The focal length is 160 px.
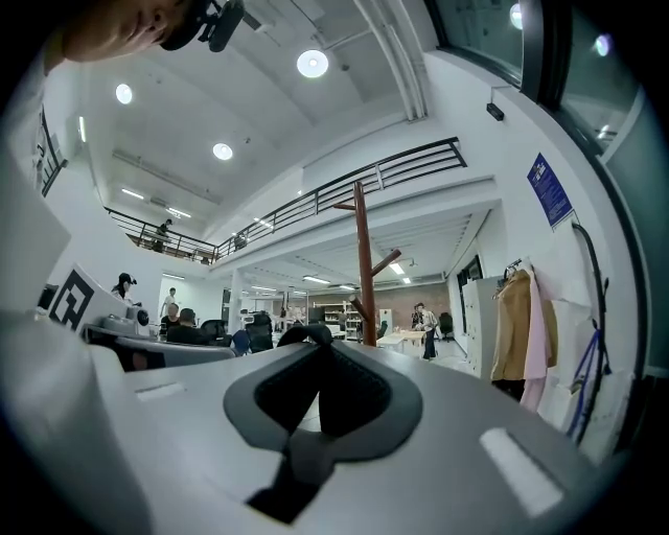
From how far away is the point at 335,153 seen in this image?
3.35 m

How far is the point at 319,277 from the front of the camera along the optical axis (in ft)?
16.46

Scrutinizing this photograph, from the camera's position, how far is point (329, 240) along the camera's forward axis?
2.46 m

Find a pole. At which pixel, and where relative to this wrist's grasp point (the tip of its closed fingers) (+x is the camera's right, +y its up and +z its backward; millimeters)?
[365,261], offset (96, 58, -302)

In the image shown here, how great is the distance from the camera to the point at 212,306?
222.46 inches

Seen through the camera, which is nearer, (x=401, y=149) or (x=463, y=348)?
(x=401, y=149)

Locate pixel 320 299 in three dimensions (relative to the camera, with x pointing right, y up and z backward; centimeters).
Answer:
(-43.4, -141.4, -613.3)

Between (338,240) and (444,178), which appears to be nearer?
(444,178)

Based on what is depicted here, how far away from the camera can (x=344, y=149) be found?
3.20 metres

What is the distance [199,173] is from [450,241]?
8.18 metres

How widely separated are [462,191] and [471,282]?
4.008 ft

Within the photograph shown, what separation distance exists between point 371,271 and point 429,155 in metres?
2.79

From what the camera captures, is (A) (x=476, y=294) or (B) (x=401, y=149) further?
(B) (x=401, y=149)

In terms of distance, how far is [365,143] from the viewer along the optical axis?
2892mm

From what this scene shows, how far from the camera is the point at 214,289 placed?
5872 millimetres

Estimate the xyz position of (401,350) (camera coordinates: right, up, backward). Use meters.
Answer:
(1.858, -2.295, -3.656)

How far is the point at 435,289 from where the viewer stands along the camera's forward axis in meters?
5.37

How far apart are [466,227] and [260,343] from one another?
4.12m
